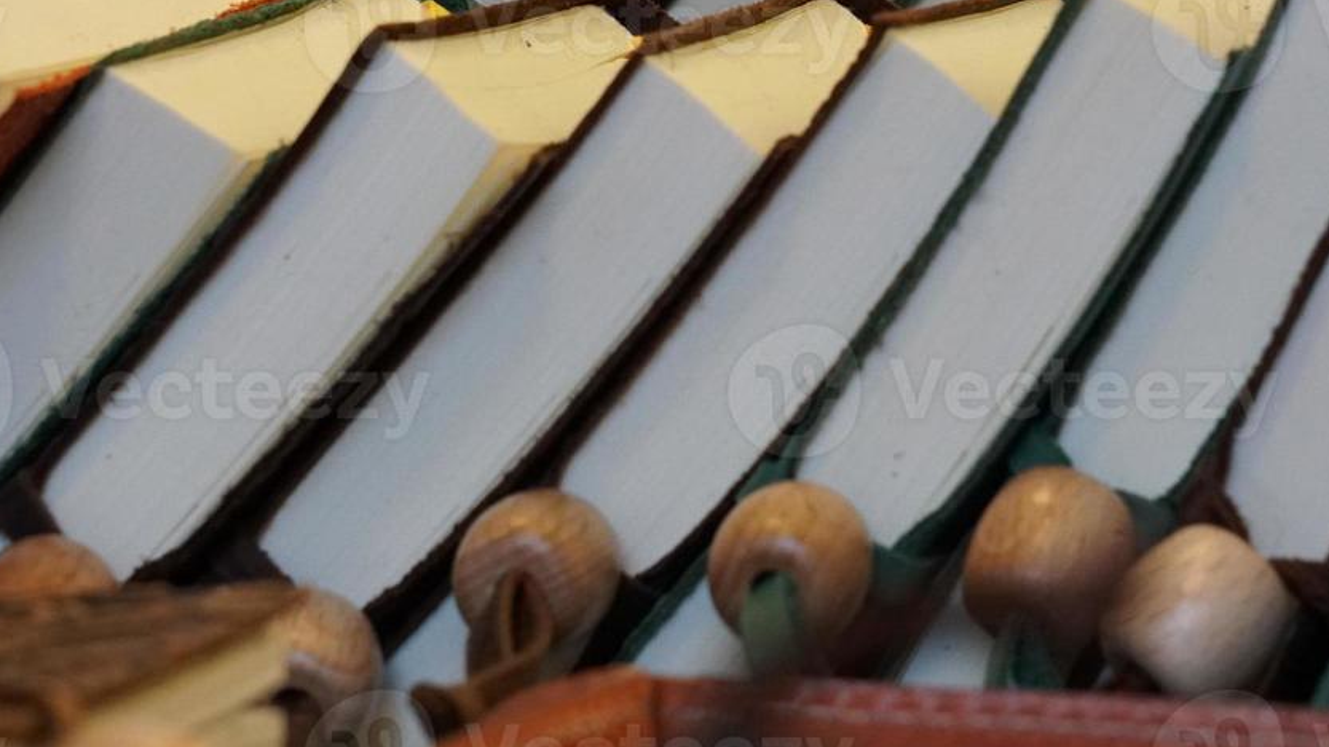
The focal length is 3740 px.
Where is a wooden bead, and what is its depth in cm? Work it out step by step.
Pixel: (1049, 557)
Edge pixels: (999, 634), (1093, 479)
Size in pixels = sqrt((1093 - 999)^2 + (634 - 479)^2) = 181 px
Physical size: about 2.4 cm
Depth = focal length * physical size / size in pixels = 3740 * 2.4 / 181 = 49.6 cm
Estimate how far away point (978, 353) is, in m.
0.535
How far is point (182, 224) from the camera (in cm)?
55.1
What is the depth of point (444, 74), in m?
0.547
